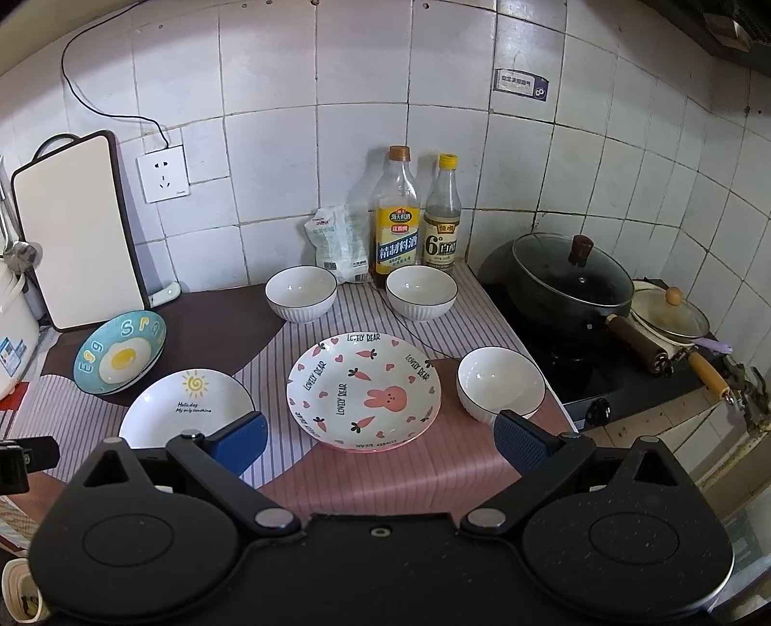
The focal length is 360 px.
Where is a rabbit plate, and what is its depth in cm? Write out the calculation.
Position in the image: (363, 391)
Edges: (285, 392), (441, 392)
Span in the image = 441 - 285 = 156 px
Actual span: about 19.8 cm
Distance = focal length * actual span / span in the image = 360 * 19.8 / 156 = 45.7 cm
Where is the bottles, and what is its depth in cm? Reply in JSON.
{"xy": [398, 223], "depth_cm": 57.9}
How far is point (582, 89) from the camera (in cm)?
50.2
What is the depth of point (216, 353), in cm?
51.9
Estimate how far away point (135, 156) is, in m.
0.439
